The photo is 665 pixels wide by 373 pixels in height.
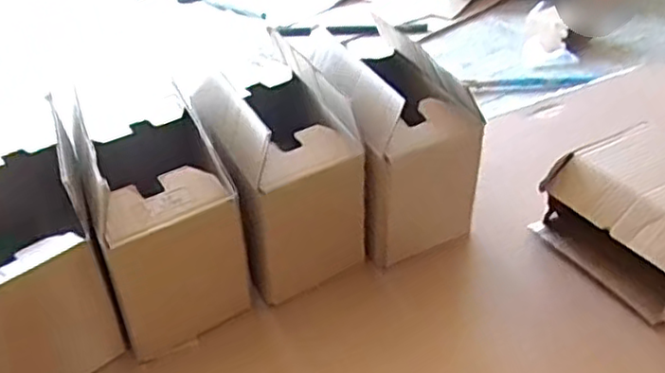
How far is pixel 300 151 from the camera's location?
26.75 inches

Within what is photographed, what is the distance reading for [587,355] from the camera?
0.65 m

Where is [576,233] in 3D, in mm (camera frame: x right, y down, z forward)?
(278, 54, 741)

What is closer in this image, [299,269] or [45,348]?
[45,348]

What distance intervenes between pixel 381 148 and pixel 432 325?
0.20m

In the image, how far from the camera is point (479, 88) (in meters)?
2.65

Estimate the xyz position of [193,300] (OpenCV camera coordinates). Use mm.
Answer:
(-141, 116, 662)

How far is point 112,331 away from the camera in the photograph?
65.2cm

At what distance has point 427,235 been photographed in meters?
0.75

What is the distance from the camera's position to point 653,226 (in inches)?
26.46

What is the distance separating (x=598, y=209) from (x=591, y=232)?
27mm

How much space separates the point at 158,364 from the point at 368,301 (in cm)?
23.3

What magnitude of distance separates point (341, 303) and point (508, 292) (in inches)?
7.27

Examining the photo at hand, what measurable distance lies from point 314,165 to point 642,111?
78.1cm

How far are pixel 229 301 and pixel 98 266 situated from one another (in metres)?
0.15

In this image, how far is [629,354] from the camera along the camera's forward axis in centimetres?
64.5

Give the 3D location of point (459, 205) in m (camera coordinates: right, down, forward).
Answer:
(0.148, 0.023, 0.755)

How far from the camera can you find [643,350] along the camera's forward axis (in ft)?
2.12

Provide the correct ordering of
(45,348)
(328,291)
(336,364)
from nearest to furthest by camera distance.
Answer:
(45,348) < (336,364) < (328,291)

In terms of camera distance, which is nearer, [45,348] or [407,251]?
[45,348]

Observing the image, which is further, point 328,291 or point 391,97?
point 328,291

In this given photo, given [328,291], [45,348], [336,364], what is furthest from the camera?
[328,291]

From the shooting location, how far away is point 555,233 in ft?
2.52
